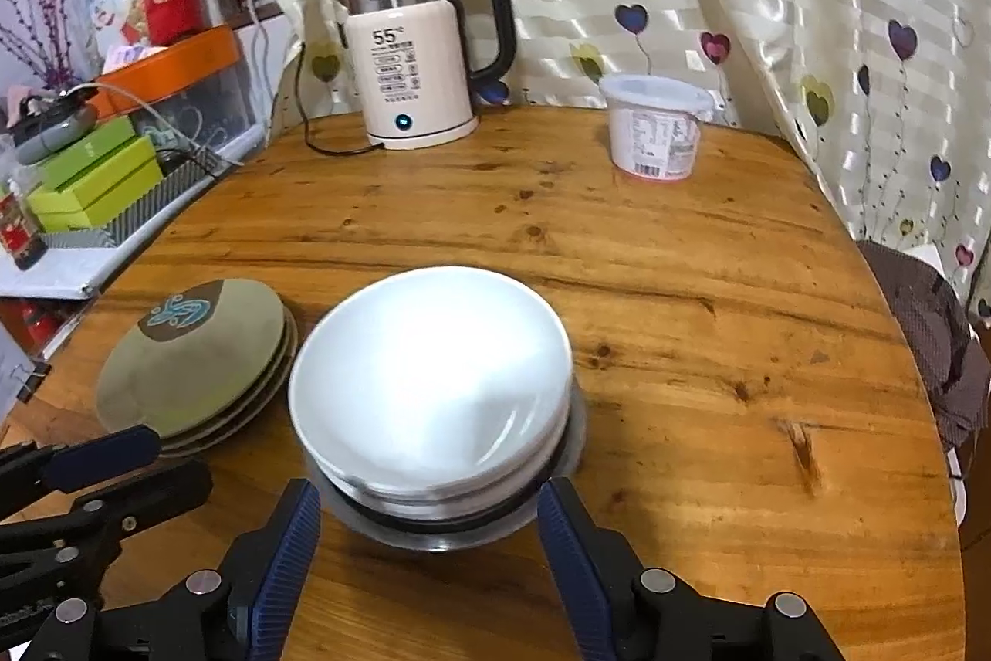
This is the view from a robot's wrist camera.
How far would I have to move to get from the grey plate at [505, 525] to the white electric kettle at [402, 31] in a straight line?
50.1 cm
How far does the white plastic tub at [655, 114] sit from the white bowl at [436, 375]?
33.3 cm
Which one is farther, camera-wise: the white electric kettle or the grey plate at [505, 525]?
the white electric kettle
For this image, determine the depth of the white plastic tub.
34.8 cm
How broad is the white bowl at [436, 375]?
11.1 cm
